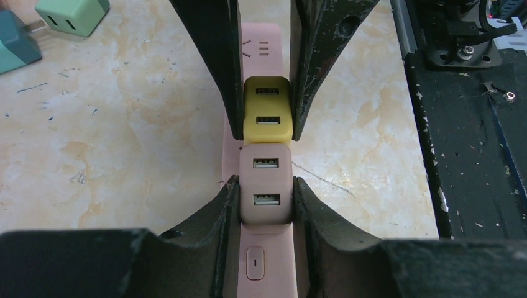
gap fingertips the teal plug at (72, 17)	23.1 cm.
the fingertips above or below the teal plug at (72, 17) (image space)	Below.
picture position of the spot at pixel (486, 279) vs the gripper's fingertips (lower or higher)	Lower.
